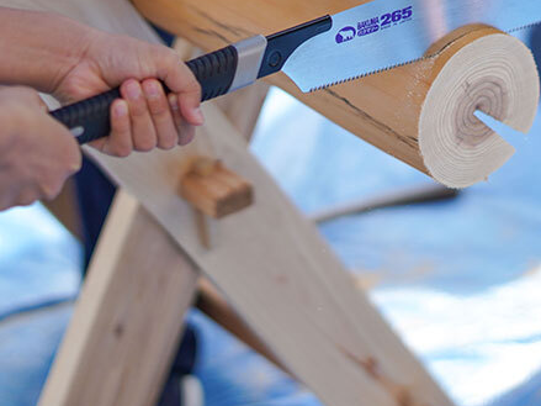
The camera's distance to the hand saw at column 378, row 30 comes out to 1.3 m.
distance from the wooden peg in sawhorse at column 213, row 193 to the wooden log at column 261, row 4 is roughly 0.2 m
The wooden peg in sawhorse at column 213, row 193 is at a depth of 1.6 m.
